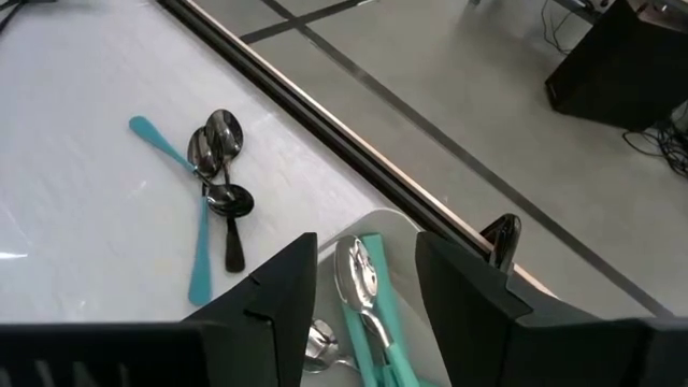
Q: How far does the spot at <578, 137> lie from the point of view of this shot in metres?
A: 1.93
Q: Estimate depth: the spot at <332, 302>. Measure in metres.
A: 0.29
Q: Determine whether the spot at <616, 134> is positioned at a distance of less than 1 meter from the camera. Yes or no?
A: no
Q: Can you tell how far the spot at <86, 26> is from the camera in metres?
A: 0.42
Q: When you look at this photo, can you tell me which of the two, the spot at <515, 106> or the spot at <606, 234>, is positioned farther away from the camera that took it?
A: spot at <515, 106>
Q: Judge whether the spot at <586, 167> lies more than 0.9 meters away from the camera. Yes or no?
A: yes
